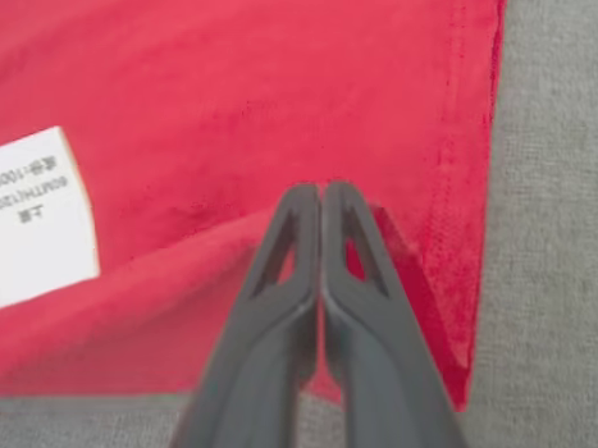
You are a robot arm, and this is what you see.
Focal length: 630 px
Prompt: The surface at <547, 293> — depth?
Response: 7.3 in

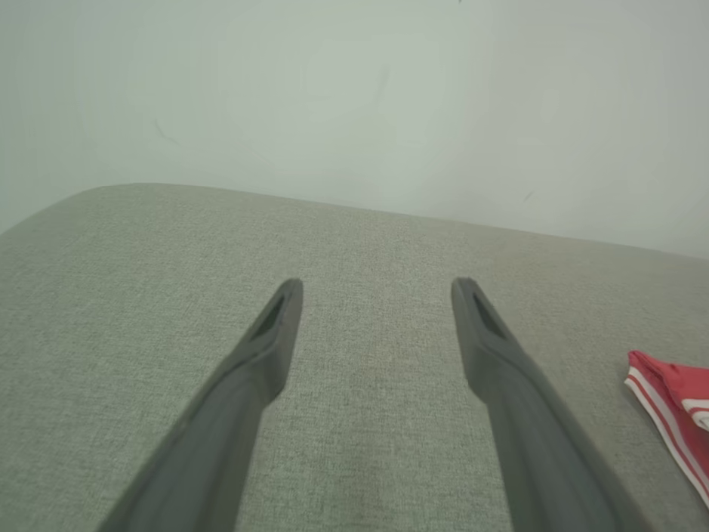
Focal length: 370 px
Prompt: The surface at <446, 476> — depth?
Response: 7.1 in

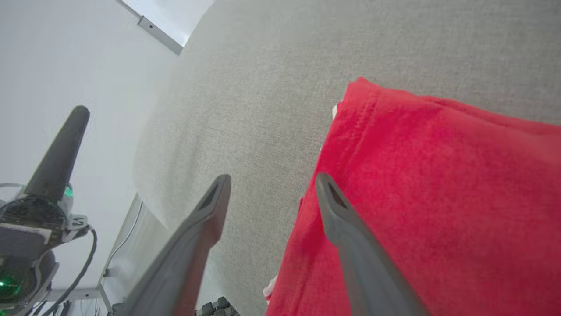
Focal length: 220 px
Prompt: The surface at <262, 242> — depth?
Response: 7.6 in

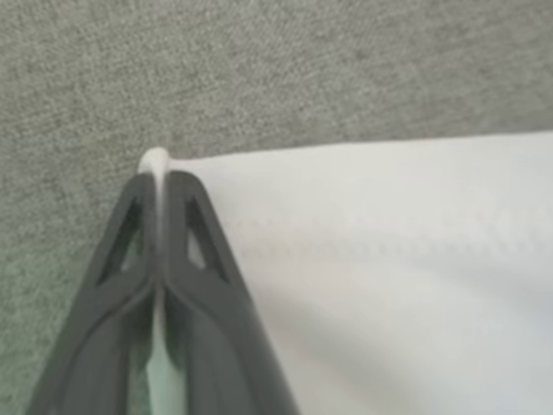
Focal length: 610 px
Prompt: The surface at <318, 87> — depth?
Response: 4.1 in

